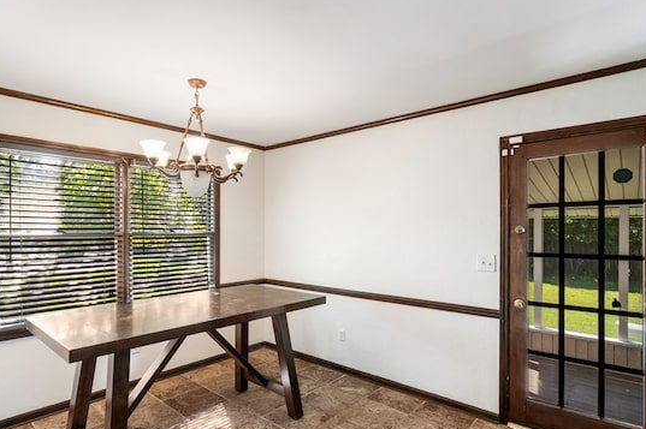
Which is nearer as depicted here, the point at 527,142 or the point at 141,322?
the point at 141,322

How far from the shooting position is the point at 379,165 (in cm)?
353

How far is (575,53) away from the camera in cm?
228

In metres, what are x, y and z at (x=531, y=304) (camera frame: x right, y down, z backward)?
(1.49, 0.66, -2.72)

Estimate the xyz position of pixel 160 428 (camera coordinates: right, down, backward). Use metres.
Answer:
(-1.19, 1.57, -2.58)

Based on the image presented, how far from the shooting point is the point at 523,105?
2.80 metres

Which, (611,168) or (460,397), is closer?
(611,168)

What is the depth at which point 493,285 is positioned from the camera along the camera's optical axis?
2846 millimetres

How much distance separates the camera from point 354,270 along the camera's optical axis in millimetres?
3708

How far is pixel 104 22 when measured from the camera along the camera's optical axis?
1828 mm

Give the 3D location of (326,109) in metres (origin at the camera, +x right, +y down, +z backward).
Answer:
(0.02, -0.90, -3.23)

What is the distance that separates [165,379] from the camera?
3423 millimetres

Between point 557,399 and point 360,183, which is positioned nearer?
point 557,399

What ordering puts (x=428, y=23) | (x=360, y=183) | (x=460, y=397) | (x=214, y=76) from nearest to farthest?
(x=428, y=23), (x=214, y=76), (x=460, y=397), (x=360, y=183)

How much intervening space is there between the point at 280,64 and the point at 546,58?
5.28 ft

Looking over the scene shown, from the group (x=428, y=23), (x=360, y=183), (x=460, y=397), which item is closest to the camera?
(x=428, y=23)

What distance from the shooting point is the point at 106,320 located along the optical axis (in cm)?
220

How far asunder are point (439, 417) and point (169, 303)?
7.38 ft

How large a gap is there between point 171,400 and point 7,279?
61.8 inches

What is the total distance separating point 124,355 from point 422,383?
7.86 ft

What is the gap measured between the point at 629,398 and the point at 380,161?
2.44 metres

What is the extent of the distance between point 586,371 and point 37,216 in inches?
162

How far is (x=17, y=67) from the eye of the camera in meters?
2.30
